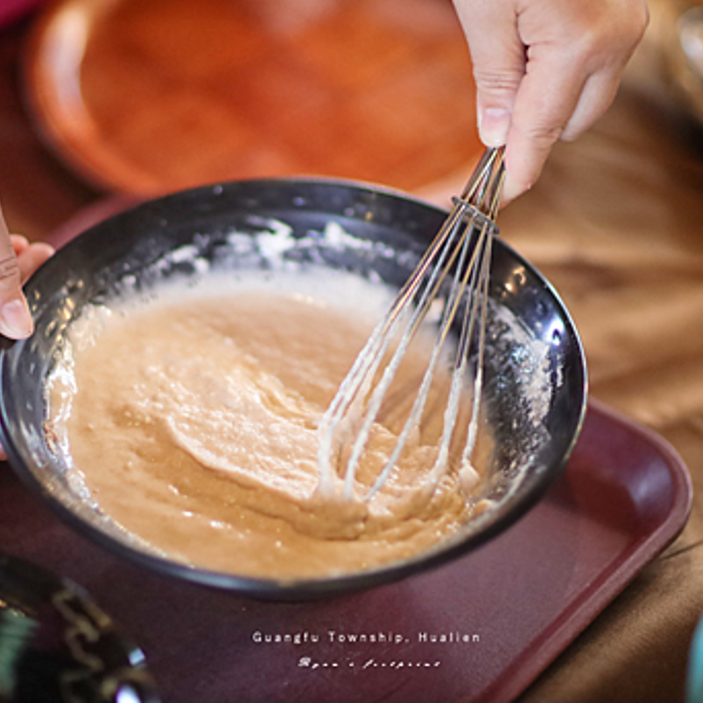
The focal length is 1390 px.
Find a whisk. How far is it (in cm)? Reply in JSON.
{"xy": [399, 327], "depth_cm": 59.1}
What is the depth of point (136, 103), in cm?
79.2
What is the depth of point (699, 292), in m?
0.726
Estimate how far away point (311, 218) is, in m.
0.609
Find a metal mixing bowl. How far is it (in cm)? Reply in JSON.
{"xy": [319, 241], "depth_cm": 61.2}
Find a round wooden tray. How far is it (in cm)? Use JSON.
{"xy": [260, 56], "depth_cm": 84.0}
